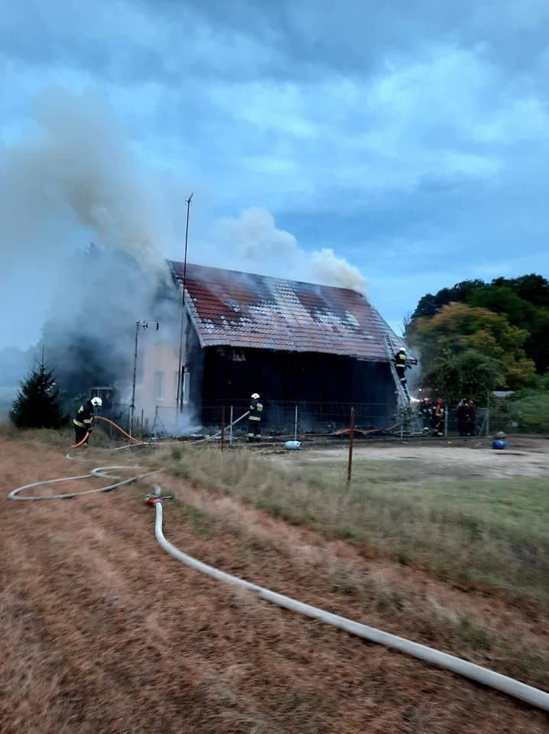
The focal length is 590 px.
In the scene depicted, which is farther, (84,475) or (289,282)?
(289,282)

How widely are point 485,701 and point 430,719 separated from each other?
1.12 feet

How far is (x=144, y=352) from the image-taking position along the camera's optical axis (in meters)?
19.9

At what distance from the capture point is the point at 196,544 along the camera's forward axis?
17.0ft

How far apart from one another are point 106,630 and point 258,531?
2222 mm

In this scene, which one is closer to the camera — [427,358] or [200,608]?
[200,608]

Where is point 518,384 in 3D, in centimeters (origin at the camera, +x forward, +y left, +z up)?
(3494, -1444, -102)

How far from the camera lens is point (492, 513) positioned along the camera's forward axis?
7.07m

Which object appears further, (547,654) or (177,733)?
(547,654)

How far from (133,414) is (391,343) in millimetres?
10449

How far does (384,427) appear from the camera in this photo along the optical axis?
68.3 feet

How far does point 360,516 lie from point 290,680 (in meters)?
3.15

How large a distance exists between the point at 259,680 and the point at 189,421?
14835 millimetres

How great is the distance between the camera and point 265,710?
2779mm

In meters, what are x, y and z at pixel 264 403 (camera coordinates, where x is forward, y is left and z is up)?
(18.86, 0.31, -1.16)

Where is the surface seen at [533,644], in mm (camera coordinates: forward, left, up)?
(3396, -1492, -1598)

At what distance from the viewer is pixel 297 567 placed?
15.0 ft

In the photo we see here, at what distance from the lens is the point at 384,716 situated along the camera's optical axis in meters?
2.76

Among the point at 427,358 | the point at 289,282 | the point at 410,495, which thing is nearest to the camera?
the point at 410,495

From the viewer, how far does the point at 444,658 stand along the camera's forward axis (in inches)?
124

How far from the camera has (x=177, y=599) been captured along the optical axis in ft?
13.1

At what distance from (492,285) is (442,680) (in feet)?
171

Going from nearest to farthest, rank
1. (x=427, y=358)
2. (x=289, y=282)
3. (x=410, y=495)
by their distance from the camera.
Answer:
(x=410, y=495) → (x=289, y=282) → (x=427, y=358)
